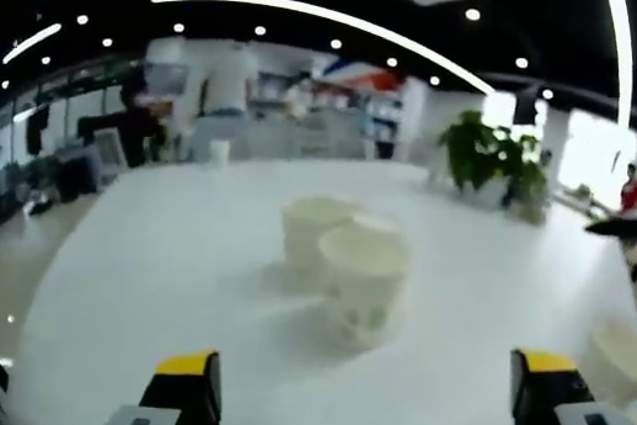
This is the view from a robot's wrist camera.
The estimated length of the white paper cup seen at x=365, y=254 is 11.9 cm.
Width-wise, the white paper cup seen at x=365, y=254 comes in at 5.8 cm.
